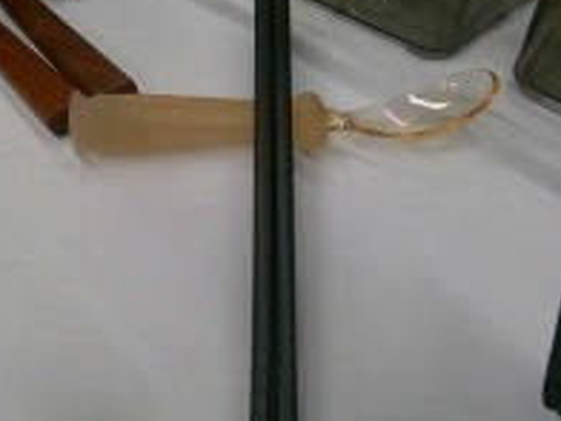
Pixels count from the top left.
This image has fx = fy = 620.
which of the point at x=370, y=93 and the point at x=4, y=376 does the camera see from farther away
point at x=370, y=93
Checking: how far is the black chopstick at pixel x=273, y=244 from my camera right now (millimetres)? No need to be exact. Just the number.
161
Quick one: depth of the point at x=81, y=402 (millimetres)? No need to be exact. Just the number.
139
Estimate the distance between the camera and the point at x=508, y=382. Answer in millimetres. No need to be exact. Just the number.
148
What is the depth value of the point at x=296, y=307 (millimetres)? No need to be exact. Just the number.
159
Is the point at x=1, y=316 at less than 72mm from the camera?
no
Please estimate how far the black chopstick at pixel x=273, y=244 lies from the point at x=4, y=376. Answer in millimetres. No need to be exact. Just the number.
75
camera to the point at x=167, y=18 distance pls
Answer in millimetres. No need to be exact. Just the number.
250
